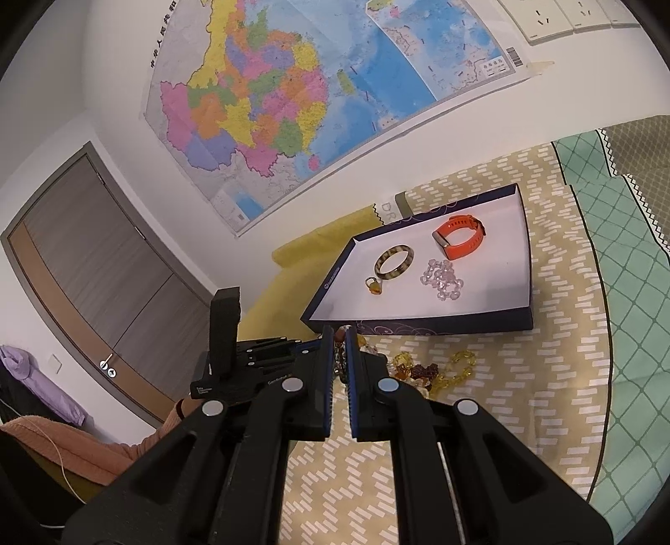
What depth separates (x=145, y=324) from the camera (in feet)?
3.898

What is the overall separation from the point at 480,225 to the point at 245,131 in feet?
1.724

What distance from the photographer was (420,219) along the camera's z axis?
36.7cm

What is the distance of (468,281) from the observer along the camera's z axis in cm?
25.0

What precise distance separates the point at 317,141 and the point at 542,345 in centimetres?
47.9

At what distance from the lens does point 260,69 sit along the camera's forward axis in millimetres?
372

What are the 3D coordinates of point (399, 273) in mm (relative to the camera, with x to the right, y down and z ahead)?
(83, 6, 340)

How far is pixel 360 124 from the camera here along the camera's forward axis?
39.0 centimetres

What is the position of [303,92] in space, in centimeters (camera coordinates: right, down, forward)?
(-6.1, -31.9, 38.2)

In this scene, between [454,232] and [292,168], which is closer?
[454,232]

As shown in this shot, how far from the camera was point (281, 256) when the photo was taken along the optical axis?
2.505 ft

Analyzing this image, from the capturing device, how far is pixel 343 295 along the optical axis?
39.9 cm

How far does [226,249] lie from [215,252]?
138 mm

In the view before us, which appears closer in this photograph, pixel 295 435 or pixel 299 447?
pixel 295 435

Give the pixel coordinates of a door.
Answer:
(104, 273)

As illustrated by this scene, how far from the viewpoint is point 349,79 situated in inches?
13.08

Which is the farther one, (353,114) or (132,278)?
(132,278)

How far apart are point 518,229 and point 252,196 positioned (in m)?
0.649
